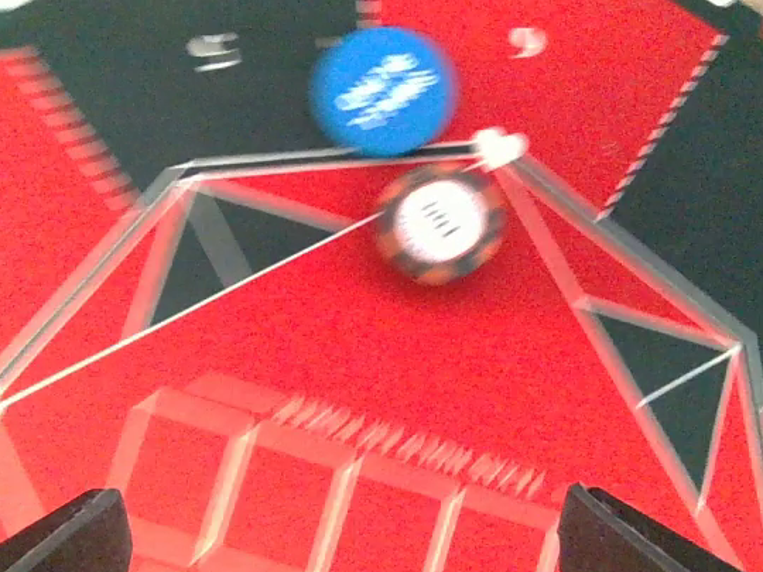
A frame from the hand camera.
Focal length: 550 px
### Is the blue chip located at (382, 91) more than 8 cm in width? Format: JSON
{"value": false}

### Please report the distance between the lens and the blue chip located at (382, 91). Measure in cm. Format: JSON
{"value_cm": 19.8}

